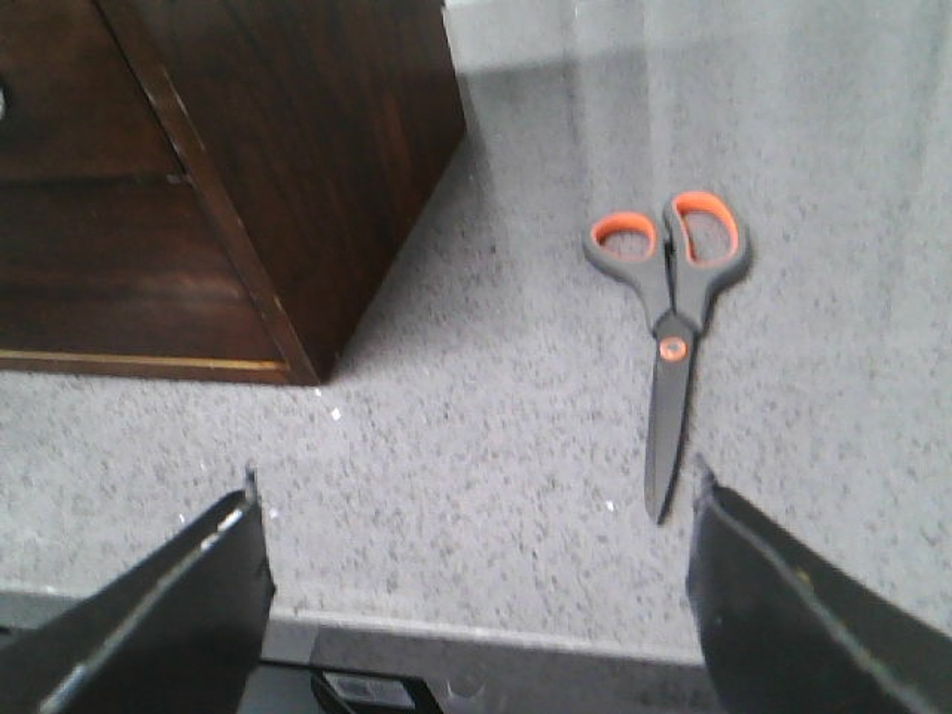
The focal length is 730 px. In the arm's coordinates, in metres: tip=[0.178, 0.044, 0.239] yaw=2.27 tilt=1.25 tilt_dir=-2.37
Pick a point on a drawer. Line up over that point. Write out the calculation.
Drawer: pixel (116, 268)
Where the gripper would land: below the picture
Error right in the picture ≈ -0.169 m
Error up in the picture ≈ 0.198 m
Picture right, in the arm's axes = (cos(yaw), sin(yaw)) = (cos(2.27), sin(2.27)) = (-0.644, 0.765)
Picture up, in the arm's axes = (-sin(yaw), cos(yaw)) = (-0.765, -0.644)
Move = error right × picture right + error up × picture up = -0.169 × (-0.644, 0.765) + 0.198 × (-0.765, -0.644) = (-0.043, -0.257) m
Goal = tip + move = (0.178, 0.044) + (-0.043, -0.257) = (0.135, -0.213) m
Distance to move = √((-0.043)² + (-0.257)²) = 0.261 m
Lined up before the move (within 0.02 m)? 0.261 ≥ 0.02, so no
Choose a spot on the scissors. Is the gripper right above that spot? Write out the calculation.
Scissors: pixel (676, 283)
Where the gripper would land: below the picture
Error right in the picture ≈ 0.070 m
Error up in the picture ≈ 0.205 m
Picture right, in the arm's axes = (cos(yaw), sin(yaw)) = (cos(2.27), sin(2.27)) = (-0.644, 0.765)
Picture up, in the arm's axes = (-sin(yaw), cos(yaw)) = (-0.765, -0.644)
Move = error right × picture right + error up × picture up = 0.070 × (-0.644, 0.765) + 0.205 × (-0.765, -0.644) = (-0.202, -0.078) m
Goal = tip + move = (0.178, 0.044) + (-0.202, -0.078) = (-0.024, -0.034) m
Distance to move = √((-0.202)² + (-0.078)²) = 0.217 m
Lined up (within 0.02 m)? 0.217 ≥ 0.02, so no
